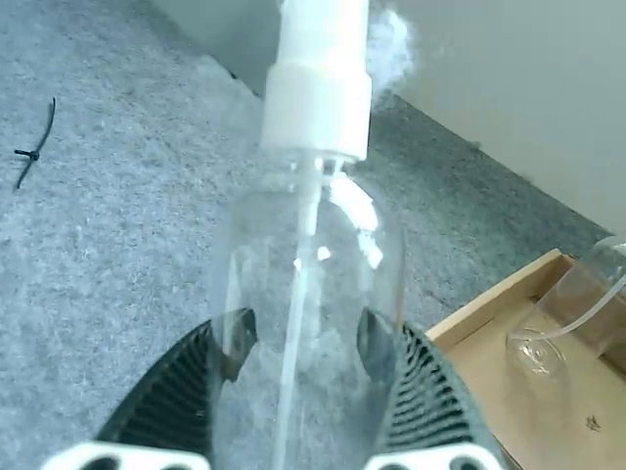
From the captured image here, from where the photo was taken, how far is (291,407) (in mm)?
90

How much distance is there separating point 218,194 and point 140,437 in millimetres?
251

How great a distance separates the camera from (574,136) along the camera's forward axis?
15.92 inches

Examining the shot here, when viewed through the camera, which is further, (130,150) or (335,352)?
(130,150)

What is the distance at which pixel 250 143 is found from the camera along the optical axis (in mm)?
370

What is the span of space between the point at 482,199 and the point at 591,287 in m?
0.183

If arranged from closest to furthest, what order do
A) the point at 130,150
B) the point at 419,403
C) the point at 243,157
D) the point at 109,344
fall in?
1. the point at 419,403
2. the point at 109,344
3. the point at 130,150
4. the point at 243,157

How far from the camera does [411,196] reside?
0.373 metres

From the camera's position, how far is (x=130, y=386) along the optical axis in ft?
0.662

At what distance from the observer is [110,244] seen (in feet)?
0.844

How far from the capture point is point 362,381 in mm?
95

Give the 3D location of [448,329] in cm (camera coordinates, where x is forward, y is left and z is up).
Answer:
(21.9, -6.2, -4.7)

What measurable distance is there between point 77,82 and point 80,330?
24.8 cm

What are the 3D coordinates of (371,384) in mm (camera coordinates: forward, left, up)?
(95, -10, -32)

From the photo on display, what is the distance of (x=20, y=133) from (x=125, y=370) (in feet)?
0.671

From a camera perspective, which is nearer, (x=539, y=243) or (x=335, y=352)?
(x=335, y=352)

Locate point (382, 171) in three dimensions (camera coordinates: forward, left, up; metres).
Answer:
(0.391, -0.052, 0.056)

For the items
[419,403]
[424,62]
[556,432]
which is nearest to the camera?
[419,403]

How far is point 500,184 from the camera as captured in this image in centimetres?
42.6

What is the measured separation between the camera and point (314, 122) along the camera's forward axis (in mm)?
91

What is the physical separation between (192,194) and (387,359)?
0.241 m

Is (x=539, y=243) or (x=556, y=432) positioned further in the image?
(x=539, y=243)

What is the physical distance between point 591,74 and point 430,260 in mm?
225
